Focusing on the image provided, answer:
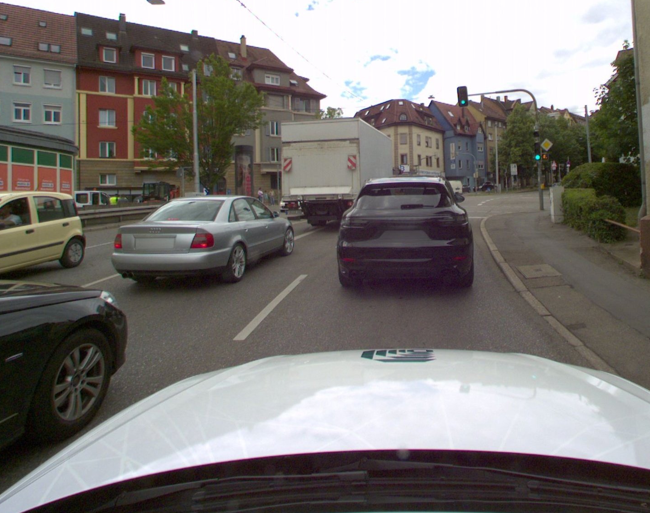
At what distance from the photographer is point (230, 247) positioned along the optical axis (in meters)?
7.17

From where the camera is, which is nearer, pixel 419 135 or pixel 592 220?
pixel 592 220

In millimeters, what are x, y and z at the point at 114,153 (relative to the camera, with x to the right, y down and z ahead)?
(-20944, -10587, 47423)

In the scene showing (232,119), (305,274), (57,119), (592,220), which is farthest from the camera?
(57,119)

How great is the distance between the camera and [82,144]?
4586 centimetres

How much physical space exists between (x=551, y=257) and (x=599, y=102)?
10.5 meters

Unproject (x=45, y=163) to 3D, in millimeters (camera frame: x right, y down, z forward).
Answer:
(-10737, -3735, 18808)

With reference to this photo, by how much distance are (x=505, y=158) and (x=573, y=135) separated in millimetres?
17652

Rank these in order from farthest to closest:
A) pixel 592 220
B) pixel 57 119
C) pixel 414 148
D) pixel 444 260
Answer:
pixel 414 148 > pixel 57 119 > pixel 592 220 > pixel 444 260

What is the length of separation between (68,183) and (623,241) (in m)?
21.0

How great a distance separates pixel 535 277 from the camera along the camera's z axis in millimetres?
6308

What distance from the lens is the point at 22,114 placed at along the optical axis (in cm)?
4374

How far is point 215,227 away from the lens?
692cm

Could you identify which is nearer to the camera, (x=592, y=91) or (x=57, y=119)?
(x=592, y=91)

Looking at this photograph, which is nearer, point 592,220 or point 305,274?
point 305,274

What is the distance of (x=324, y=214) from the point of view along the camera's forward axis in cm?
1438

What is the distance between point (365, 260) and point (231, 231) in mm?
2433

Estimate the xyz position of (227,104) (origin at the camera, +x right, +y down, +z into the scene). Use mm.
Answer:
(-6039, -9584, 28077)

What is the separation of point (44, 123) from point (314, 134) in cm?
4111

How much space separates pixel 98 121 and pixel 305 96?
23213mm

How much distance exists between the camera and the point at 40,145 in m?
18.4

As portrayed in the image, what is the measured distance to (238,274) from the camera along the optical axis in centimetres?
746

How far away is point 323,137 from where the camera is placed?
1345cm
